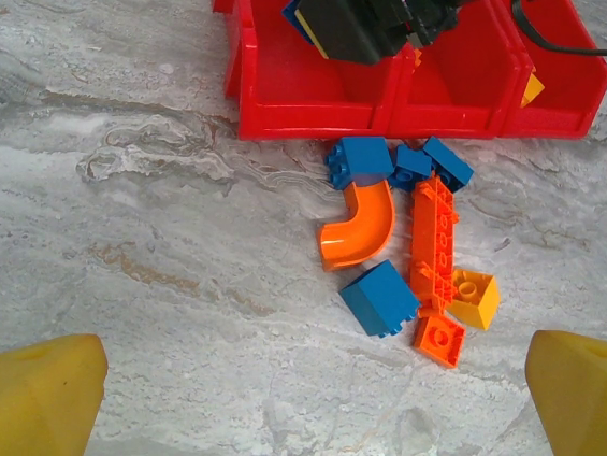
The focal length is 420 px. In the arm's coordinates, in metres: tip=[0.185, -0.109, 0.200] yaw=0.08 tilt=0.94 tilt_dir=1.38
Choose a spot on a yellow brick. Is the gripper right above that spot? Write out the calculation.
Yellow brick: at (473, 298)
Where the gripper would land: (207, 384)
Gap right in the picture ≈ 0.187 m
Gap up in the picture ≈ 0.060 m
Picture right, in the arm's axes = (cos(yaw), sin(yaw)) = (cos(0.08), sin(0.08)) = (0.997, 0.080)
Picture up, in the arm's axes = (-sin(yaw), cos(yaw)) = (-0.080, 0.997)
Move = gap right × picture right + gap up × picture up = 0.187 × (0.997, 0.080) + 0.060 × (-0.080, 0.997) = (0.182, 0.075) m
Target = tip + move = (0.185, -0.109) + (0.182, 0.075) = (0.367, -0.034) m
Length of the move = √(0.182² + 0.075²) = 0.197 m
Lined up (within 0.02 m)? 0.197 ≥ 0.02, so no
